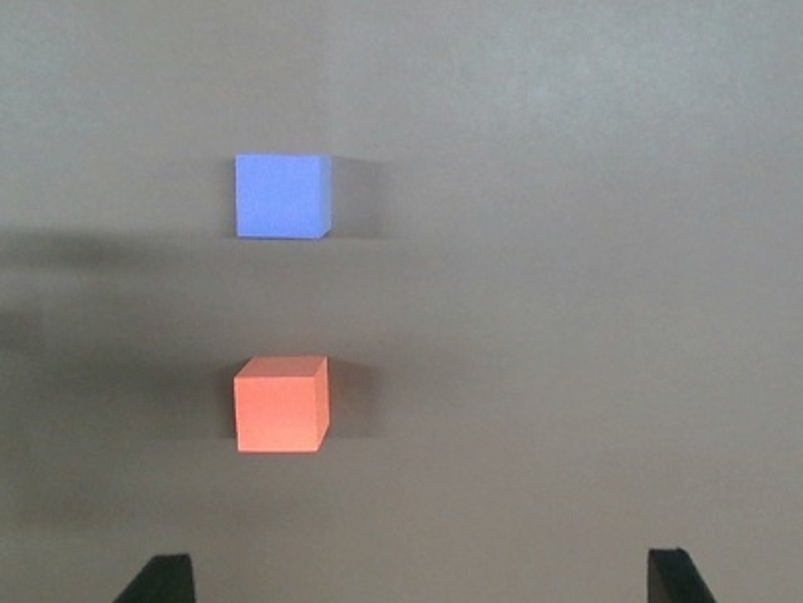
> Width of the orange block near <280, 391> please. In centimetres, please.
6.9
> The blue block near <280, 191> — how wide is it in reality in centimetres?
6.6
> camera to the orange block near <280, 391> distance pls
In centimetres, please.
58.7
